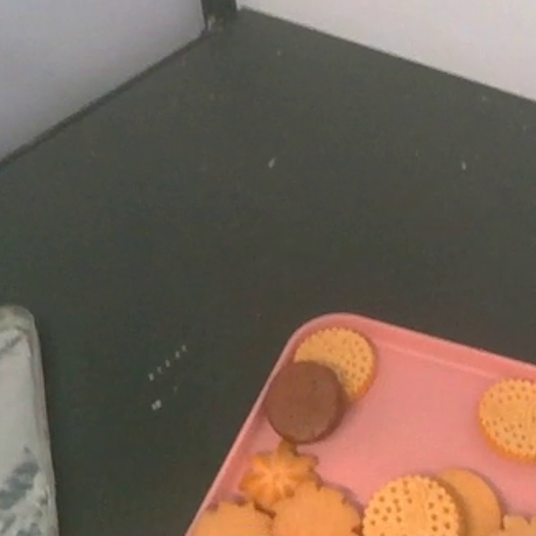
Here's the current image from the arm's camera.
Ignore everything else; how wide is the dark brown cookie near column 306, row 400? (in m)
0.044
Tell me how far into the scene the dark brown cookie near column 306, row 400 sits, measured from the camera. (in m)
0.385
Estimate the distance from the camera to the orange cookie near column 520, row 408. (in m)
0.388
what is distance between the dark brown cookie near column 306, row 400 and the orange cookie near column 520, row 408
(in m)
0.117
